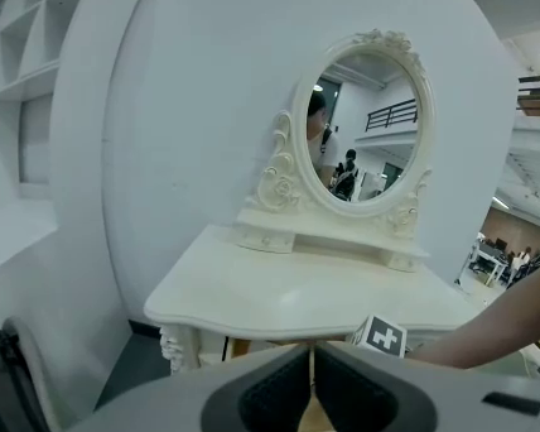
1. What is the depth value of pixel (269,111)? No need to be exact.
~63 centimetres
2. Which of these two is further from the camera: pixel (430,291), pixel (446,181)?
Pixel (446,181)
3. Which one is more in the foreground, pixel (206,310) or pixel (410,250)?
Pixel (206,310)
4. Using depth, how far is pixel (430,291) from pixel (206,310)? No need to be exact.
~71 centimetres
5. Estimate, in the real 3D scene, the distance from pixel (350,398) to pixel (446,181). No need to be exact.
~98 centimetres
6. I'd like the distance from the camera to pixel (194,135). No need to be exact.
~67 centimetres
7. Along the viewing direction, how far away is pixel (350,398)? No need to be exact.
~5 centimetres
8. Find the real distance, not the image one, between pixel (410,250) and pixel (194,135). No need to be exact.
~90 centimetres
